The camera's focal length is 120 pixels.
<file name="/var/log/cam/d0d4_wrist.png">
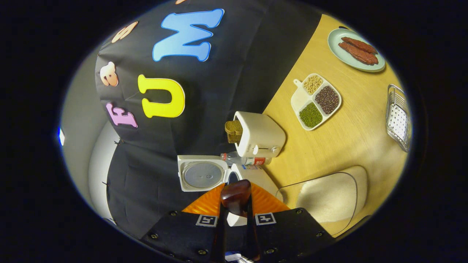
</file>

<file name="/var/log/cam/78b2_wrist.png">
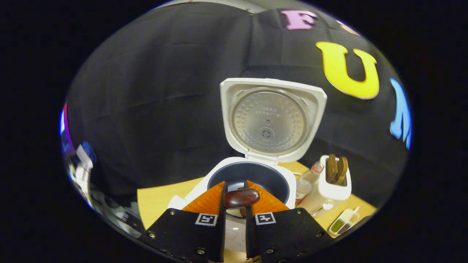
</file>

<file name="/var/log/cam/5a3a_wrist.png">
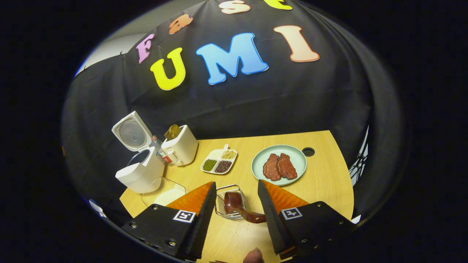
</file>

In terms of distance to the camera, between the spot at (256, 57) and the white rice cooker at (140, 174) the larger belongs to the spot at (256, 57).
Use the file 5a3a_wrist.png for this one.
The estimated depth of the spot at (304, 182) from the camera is 29.8cm.
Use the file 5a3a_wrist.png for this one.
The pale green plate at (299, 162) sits 36.1cm from the camera.
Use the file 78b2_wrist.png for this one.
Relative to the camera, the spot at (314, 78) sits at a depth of 38.8cm.
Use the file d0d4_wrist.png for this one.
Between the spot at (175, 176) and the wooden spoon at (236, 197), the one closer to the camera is the wooden spoon at (236, 197).
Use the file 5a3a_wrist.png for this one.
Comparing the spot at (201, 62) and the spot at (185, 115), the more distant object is the spot at (185, 115).
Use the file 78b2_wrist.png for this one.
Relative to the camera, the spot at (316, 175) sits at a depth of 21.9cm.
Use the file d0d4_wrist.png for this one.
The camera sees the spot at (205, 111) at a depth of 62.8cm.
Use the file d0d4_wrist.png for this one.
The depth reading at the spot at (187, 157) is 43.2cm.
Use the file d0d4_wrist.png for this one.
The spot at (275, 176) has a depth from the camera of 43.5cm.
